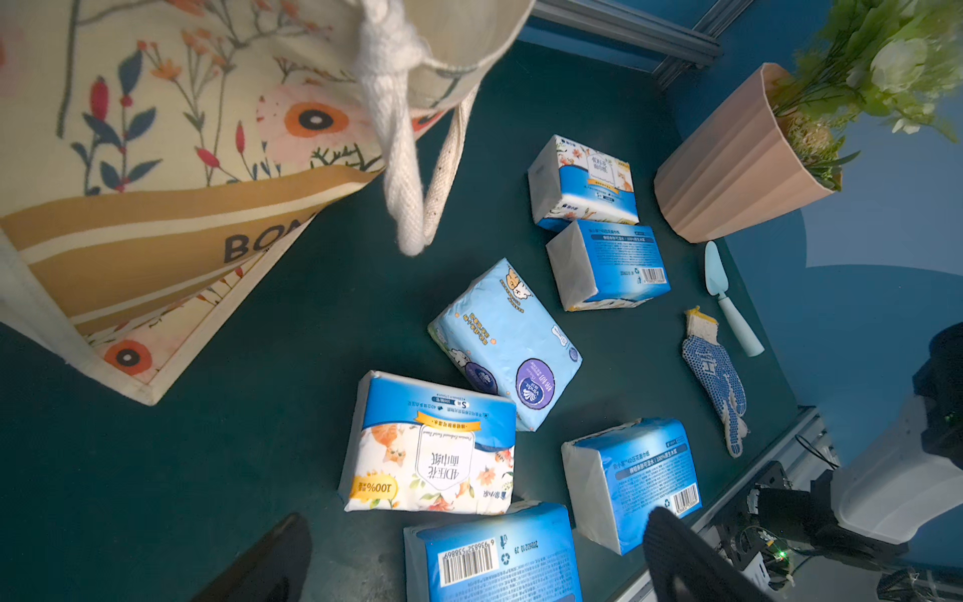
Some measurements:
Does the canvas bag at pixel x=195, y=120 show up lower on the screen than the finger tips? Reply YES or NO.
NO.

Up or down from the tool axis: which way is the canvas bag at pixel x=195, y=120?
Up.

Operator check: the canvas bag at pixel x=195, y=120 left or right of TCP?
Left.

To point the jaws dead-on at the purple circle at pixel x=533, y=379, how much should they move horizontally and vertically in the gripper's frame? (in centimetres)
Right: 5.3cm, down: 10.4cm.

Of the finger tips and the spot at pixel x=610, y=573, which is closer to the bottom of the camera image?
The spot at pixel x=610, y=573.

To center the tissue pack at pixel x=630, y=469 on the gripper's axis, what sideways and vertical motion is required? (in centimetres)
Right: 14.9cm, down: 18.3cm.

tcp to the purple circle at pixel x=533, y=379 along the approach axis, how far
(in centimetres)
Around 19.6cm.

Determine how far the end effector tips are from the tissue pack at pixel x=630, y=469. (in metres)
Around 0.289m.

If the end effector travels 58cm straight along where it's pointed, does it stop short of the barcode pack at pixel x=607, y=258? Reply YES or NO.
NO.

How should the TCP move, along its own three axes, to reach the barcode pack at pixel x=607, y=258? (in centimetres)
Right: 15.2cm, down: 3.2cm, forward: 31.7cm.

